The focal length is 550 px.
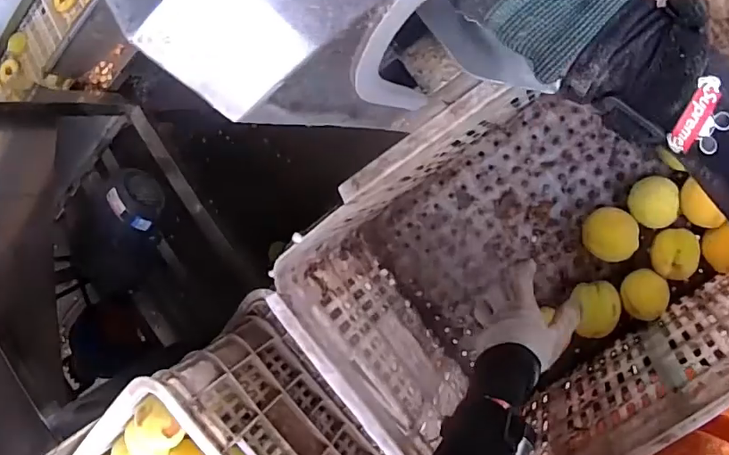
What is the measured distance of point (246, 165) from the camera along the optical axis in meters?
1.642

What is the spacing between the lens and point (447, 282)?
2.392 ft

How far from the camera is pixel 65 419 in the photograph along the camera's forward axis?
0.588 m

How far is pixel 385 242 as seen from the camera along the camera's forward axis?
2.466 feet

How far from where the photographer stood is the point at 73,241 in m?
1.147

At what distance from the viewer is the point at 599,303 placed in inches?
24.49

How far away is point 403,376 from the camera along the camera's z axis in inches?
23.36
